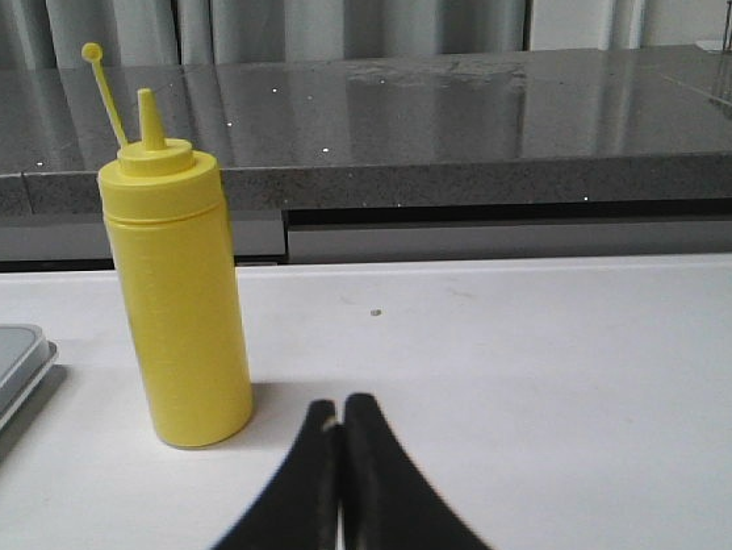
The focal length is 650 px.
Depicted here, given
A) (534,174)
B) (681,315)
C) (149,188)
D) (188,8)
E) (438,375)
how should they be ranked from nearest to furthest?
(149,188), (438,375), (681,315), (534,174), (188,8)

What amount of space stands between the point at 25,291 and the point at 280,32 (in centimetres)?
75.0

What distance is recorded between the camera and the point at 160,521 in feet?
1.097

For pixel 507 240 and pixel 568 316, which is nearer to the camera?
pixel 568 316

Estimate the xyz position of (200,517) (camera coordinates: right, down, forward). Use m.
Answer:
(-0.086, 0.126, 0.336)

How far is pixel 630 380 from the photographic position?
432mm

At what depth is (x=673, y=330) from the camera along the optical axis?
484mm

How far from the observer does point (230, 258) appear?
356 millimetres

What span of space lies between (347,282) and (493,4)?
73.4cm

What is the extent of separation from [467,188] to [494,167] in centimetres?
2.8

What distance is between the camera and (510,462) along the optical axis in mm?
367

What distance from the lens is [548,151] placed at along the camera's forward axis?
56.9 cm

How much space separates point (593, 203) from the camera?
1.938 ft

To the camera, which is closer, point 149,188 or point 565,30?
point 149,188

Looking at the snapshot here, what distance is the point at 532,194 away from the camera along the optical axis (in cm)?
56.1

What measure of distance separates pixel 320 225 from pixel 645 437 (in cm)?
32.7

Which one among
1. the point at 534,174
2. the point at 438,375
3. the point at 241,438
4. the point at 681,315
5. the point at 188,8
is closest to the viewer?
the point at 241,438

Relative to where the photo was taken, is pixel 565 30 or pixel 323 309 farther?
pixel 565 30

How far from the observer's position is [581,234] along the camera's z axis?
1.957ft

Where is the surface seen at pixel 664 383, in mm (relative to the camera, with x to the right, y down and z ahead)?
(191, 70, 428)

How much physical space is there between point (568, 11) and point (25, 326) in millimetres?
966

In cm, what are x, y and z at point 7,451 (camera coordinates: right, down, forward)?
(-21.3, 10.5, 38.1)

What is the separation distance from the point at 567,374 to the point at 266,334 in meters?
0.219
